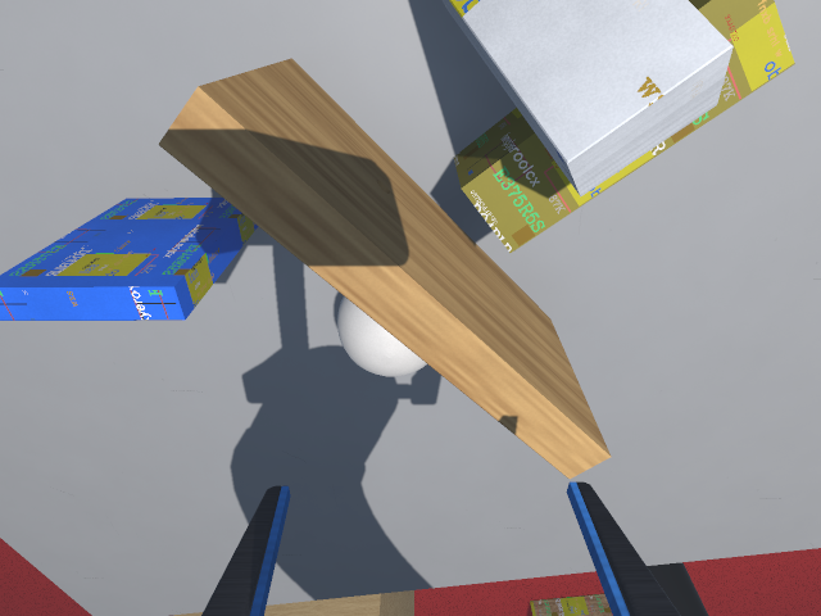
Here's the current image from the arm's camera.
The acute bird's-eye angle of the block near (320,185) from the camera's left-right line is 45 deg.
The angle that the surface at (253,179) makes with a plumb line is 90 deg.
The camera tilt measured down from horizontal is 58 deg.
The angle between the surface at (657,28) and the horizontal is 45 deg.
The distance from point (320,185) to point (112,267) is 9.2 centimetres.
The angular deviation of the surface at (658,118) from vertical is 45 deg.
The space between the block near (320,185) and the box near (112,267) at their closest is 4.2 centimetres.
